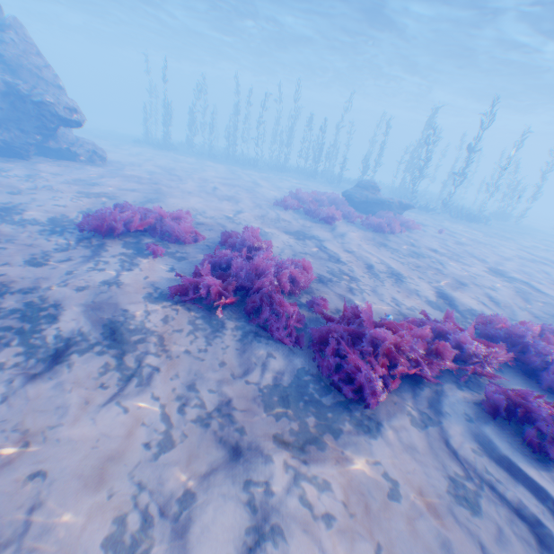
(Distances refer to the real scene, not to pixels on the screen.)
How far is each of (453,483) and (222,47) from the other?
49620 millimetres

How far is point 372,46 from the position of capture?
2798cm

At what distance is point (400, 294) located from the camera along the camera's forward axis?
734 centimetres

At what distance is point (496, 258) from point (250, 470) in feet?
48.4

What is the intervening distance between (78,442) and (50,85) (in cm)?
2045

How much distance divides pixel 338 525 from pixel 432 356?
3123 millimetres

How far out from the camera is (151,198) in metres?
11.2

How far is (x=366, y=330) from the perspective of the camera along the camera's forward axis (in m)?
4.57

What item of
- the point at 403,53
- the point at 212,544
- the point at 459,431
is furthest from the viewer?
the point at 403,53

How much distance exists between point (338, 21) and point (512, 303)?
27.4 meters

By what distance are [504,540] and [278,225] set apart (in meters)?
9.76

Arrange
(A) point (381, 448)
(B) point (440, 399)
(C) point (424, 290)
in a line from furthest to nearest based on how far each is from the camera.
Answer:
(C) point (424, 290) > (B) point (440, 399) > (A) point (381, 448)

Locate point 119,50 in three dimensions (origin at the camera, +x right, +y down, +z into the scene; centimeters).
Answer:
(-3039, -4374, 5550)

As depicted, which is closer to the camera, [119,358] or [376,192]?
[119,358]

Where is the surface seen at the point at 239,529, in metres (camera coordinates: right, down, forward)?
(-0.31, 2.10, 2.38)

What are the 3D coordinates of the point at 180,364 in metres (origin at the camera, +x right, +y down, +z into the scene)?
(-1.31, 1.19, 3.86)

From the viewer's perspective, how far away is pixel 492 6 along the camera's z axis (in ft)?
58.7

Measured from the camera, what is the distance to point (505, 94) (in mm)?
34388

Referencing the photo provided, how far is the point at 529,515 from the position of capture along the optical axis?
2936 mm

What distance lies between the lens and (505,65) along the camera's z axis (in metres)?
26.2

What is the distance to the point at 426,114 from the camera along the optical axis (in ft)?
184

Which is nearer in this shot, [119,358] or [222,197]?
[119,358]

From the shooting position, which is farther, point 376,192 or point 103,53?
point 103,53
